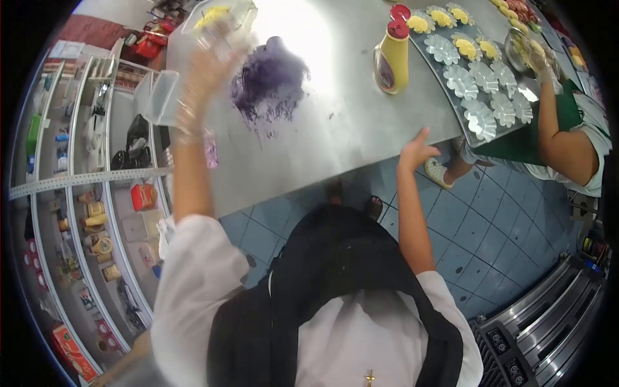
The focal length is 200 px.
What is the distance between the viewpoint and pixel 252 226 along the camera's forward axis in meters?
1.539

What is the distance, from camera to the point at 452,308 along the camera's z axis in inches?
8.40

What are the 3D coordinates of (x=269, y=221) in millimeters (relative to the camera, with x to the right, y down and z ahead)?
(-333, 167, 1480)

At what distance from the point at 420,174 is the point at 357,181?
0.446 meters

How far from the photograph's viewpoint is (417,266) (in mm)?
333

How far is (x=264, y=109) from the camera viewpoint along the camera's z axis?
481mm

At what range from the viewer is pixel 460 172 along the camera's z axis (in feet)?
3.282

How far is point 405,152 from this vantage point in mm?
414

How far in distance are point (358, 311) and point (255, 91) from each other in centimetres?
53.8

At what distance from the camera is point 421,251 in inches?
13.50

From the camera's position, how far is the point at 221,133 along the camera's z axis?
522mm

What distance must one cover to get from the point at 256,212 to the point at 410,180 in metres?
1.295

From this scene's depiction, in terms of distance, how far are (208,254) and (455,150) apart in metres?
1.459

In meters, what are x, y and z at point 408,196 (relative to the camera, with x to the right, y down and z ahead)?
(0.203, -0.007, 0.394)

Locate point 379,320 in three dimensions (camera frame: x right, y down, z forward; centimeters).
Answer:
(7.1, 13.0, 17.7)

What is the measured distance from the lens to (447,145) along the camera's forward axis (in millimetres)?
1130
